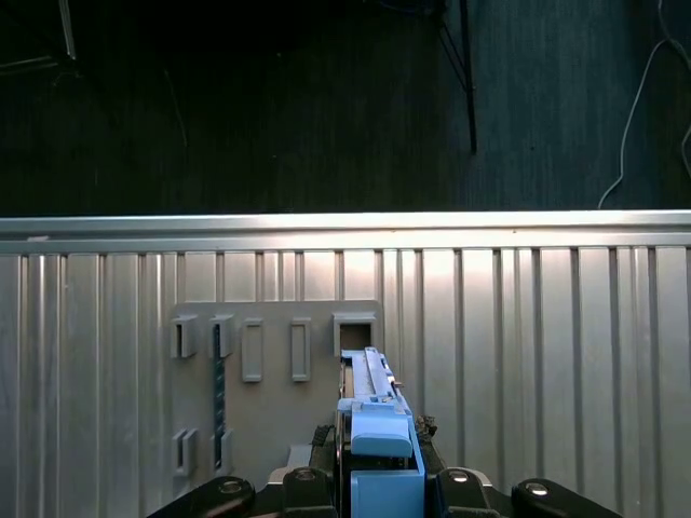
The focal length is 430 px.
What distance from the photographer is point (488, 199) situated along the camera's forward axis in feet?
4.061

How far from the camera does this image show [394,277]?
42.9 cm

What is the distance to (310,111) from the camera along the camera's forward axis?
1246 mm

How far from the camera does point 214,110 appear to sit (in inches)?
49.18

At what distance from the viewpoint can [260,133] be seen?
124.5 cm

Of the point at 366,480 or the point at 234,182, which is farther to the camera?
the point at 234,182

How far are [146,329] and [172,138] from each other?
0.982 m

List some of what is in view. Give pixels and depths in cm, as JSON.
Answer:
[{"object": "plate", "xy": [270, 409], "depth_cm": 41.4}]

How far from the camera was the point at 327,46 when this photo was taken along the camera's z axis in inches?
49.27

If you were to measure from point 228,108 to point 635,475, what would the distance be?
1.237 meters

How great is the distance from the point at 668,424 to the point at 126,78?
1469mm

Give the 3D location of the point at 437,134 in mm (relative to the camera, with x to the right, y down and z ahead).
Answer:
(268, -378, 1242)

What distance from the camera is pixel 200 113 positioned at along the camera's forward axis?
4.099 ft

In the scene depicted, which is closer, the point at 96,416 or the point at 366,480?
the point at 366,480

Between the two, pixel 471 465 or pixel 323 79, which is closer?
pixel 471 465

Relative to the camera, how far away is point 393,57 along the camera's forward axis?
4.101ft

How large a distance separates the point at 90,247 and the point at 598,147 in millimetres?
1333

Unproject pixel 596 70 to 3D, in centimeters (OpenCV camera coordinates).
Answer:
(74.4, -57.4, 125.4)
